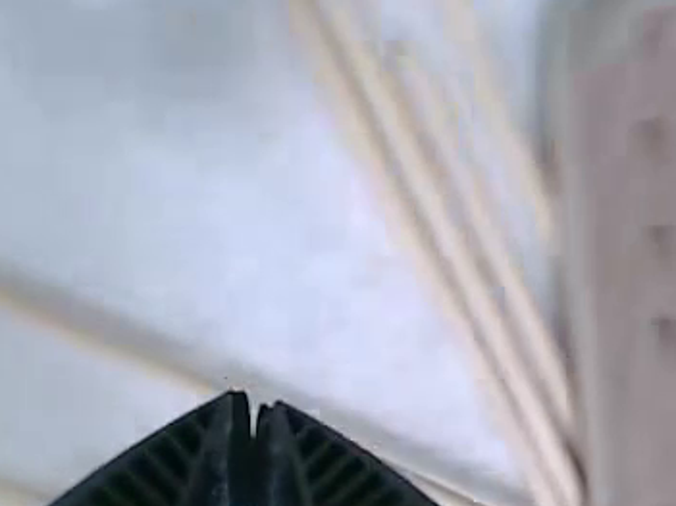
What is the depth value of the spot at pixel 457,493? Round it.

The camera's distance to the spot at pixel 457,493 comes out to 20 cm.

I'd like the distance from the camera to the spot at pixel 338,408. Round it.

The scene depth at the spot at pixel 338,408 is 20 cm.

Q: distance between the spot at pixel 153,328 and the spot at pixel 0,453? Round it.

The spot at pixel 0,453 lies at a distance from the spot at pixel 153,328 of about 5 cm.

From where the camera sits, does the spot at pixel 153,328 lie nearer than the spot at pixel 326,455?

no

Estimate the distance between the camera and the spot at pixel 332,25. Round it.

Relative to the camera, the spot at pixel 332,25 sits at a depth of 18 cm.

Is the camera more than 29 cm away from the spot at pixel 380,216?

no

